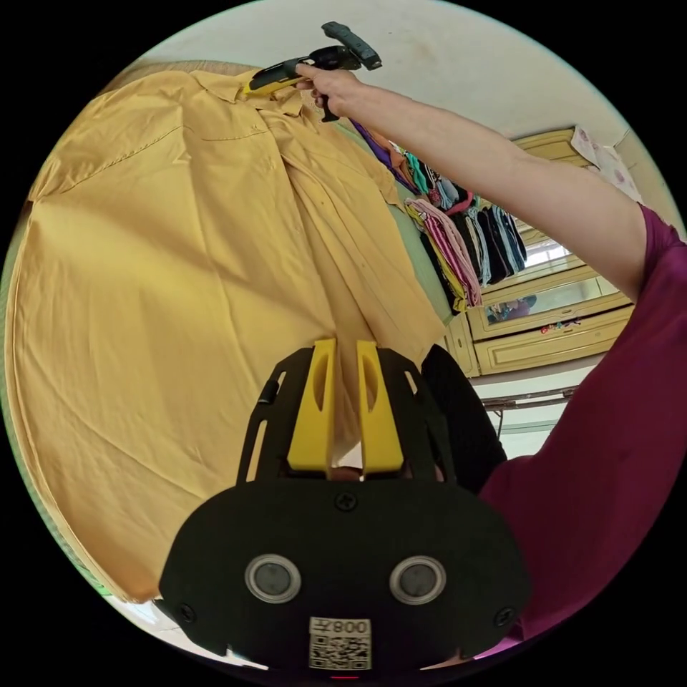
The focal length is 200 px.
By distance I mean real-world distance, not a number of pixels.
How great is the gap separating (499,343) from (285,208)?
6.719 ft

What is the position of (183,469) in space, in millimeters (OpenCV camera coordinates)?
(-124, 92, 107)

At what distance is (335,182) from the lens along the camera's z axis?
0.32 m

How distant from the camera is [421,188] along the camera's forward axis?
2.507 feet

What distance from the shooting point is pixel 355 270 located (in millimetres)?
302

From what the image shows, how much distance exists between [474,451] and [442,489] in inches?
17.14

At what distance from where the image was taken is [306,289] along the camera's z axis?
214 mm

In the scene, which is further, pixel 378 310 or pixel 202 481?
pixel 378 310

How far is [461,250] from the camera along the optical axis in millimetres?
604

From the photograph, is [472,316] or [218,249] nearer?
[218,249]

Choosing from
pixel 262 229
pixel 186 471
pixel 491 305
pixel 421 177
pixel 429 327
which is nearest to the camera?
pixel 186 471

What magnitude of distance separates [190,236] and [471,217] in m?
1.47

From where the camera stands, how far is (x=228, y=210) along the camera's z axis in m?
0.16

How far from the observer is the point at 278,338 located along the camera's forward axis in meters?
0.18

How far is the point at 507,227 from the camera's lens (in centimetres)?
88.1

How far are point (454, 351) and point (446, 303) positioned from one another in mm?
1516

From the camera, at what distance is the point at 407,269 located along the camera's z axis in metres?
0.42

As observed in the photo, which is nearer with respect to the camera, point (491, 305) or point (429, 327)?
point (429, 327)

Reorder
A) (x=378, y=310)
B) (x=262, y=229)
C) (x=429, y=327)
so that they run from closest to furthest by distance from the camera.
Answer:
(x=262, y=229)
(x=378, y=310)
(x=429, y=327)

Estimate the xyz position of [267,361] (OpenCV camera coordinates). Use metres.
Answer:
(-0.070, 0.011, 0.174)

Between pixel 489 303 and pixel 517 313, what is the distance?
0.911 feet

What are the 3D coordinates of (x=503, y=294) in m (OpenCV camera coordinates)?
(1.399, -0.483, 1.409)

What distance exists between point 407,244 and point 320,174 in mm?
330
